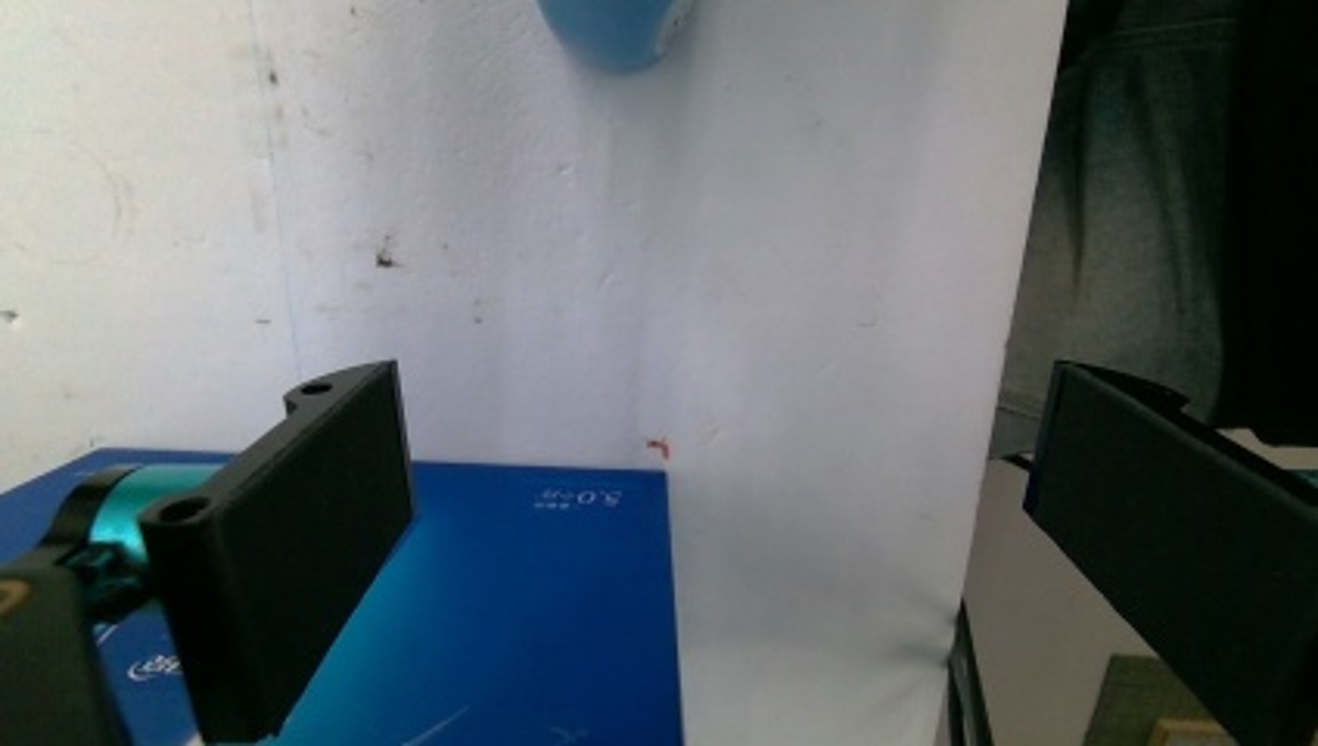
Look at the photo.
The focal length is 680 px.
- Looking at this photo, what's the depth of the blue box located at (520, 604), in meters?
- Approx. 0.203 m.
